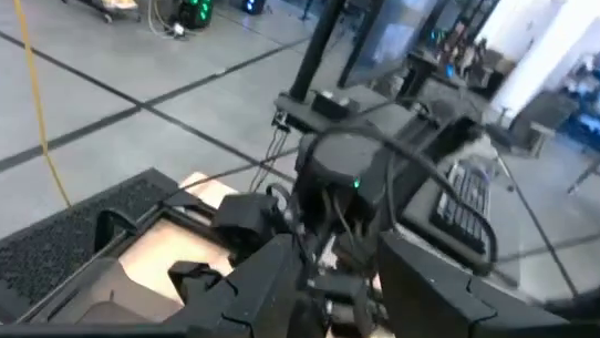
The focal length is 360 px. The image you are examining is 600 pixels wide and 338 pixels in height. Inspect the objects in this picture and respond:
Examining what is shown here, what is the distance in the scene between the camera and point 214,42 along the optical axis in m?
4.471

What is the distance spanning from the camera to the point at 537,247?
3071 millimetres

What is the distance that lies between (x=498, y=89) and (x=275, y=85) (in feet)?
9.607

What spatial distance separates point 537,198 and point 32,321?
452.5 cm

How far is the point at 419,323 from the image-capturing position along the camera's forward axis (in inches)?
3.01

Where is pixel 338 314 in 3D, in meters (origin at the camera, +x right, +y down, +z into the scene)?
(0.028, 0.105, 0.255)

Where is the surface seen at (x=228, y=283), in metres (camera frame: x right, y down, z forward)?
(-0.015, 0.023, 0.073)

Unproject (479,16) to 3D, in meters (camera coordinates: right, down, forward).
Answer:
(2.254, -1.914, 4.539)

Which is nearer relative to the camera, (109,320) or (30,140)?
(109,320)

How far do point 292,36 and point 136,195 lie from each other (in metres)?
4.868

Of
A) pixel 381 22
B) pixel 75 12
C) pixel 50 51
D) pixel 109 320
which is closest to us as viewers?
pixel 109 320

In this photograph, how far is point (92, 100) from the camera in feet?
8.132

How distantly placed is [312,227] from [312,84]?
811 mm

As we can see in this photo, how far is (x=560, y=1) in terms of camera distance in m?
4.184

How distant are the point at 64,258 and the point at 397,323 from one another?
3.103 ft

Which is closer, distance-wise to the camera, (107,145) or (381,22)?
(381,22)

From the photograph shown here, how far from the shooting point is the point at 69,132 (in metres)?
2.111

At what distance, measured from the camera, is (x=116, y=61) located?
3.085m

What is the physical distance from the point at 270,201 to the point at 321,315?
0.092m

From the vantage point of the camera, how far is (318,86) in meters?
1.077

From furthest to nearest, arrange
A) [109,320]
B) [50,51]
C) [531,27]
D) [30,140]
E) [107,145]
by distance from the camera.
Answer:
[531,27] > [50,51] > [107,145] > [30,140] > [109,320]

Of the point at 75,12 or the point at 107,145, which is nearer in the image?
the point at 107,145

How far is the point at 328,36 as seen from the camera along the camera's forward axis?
97.1cm
